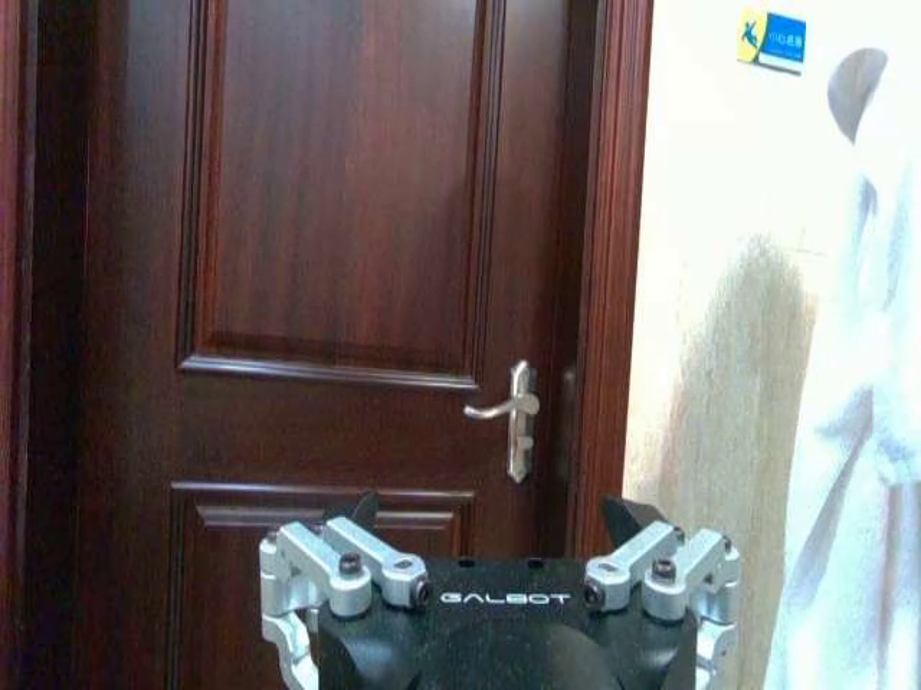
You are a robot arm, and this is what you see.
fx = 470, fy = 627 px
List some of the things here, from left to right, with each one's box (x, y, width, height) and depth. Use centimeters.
1. brown wooden door: [75, 0, 493, 689], 69.5 cm
2. blue and yellow sign: [737, 10, 69, 63], 72.1 cm

